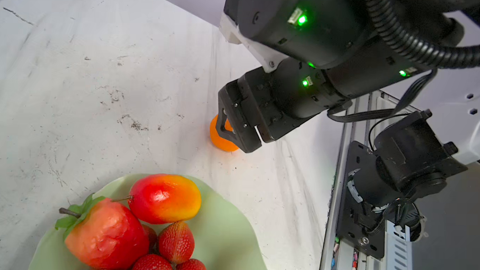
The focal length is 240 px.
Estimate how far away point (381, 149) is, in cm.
31.9
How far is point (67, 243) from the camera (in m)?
0.20
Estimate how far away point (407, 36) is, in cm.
11.9
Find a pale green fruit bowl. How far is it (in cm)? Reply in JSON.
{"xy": [229, 243], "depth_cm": 27.0}
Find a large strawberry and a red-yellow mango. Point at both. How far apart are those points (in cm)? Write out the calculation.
Large strawberry: pixel (107, 236), depth ≈ 20.5 cm
Red-yellow mango: pixel (164, 198), depth ≈ 22.4 cm
Gap across the image ≈ 5.3 cm
Depth gap = 22.4 - 20.5 = 1.9 cm
Distance = √(gap across the image² + depth gap²) = √(5.3² + 1.9²) = 5.6 cm
